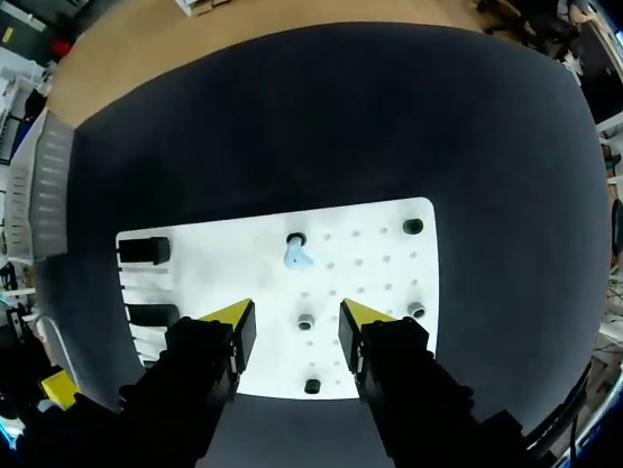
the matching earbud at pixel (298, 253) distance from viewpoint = 14.8cm
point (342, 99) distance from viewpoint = 16.7cm
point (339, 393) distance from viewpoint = 16.6cm
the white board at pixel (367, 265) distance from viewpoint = 16.2cm
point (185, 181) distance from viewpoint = 18.5cm
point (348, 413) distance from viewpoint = 17.0cm
